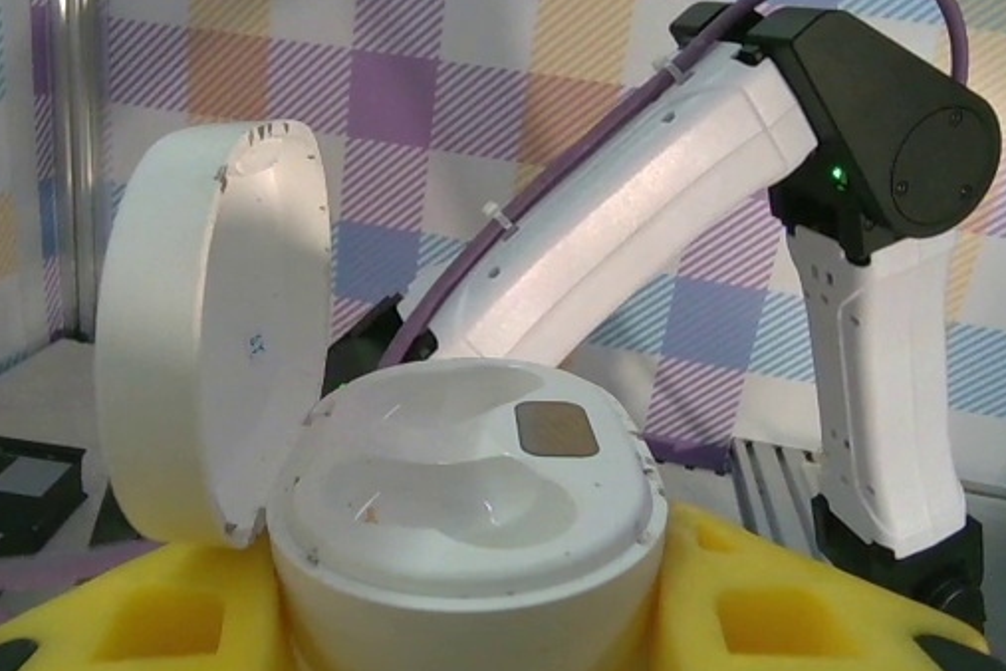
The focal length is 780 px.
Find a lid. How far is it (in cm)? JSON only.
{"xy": [195, 421], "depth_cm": 6.0}
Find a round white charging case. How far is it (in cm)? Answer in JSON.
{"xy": [465, 511], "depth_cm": 6.8}
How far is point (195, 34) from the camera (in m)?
0.797
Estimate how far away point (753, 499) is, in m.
0.705
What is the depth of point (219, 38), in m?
0.794
